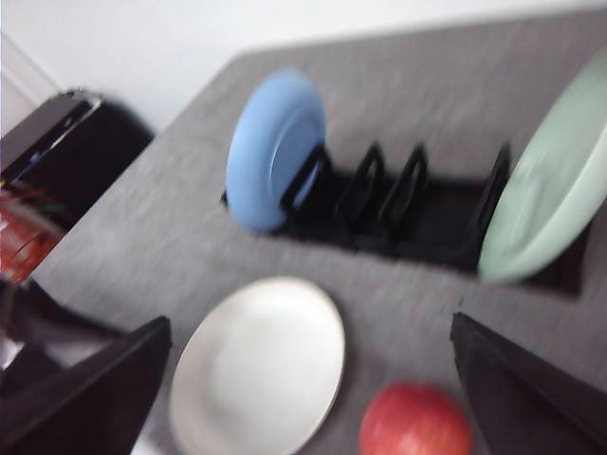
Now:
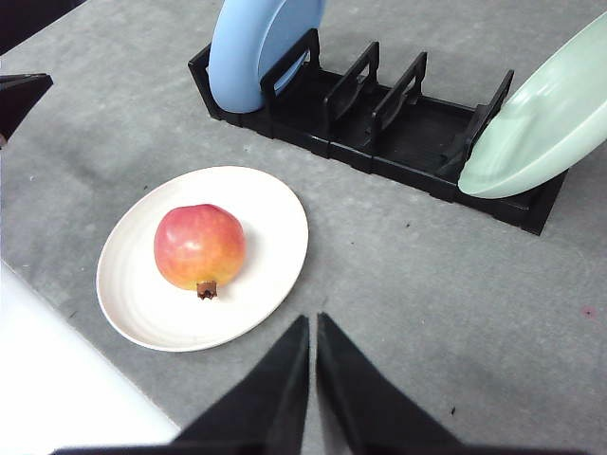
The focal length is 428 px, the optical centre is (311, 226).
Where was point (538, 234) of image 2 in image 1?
[577, 300]
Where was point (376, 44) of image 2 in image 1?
[374, 145]
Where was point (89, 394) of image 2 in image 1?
out of view
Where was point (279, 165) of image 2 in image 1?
[313, 269]
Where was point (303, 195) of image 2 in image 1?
[338, 296]
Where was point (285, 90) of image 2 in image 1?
[308, 198]
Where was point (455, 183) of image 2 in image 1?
[477, 264]
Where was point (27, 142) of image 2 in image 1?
[108, 288]
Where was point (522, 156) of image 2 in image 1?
[538, 222]
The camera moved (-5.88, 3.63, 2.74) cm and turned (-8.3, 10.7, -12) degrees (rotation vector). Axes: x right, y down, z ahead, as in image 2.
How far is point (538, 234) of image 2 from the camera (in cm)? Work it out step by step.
Match in image 1: (577, 300)
Lens distortion: small
Without the rotation = (577, 300) rotated by (8.3, -10.7, 12) degrees = (461, 274)
Shift in x = 461 - 538 = -77 px
Pixels from centre = 461 - 311 = 150 px
Depth = (focal length · move right - pixels from centre · move ahead) / shift = (428 · (-5.88) - 150 · 2.74) / (-77) = (-2516.64 - 411) / (-77) = -2927.64 / (-77) = 38.0 cm
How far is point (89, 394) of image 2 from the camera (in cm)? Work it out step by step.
Match in image 1: out of view, so can't triangulate
Depth ≈ 36.1 cm
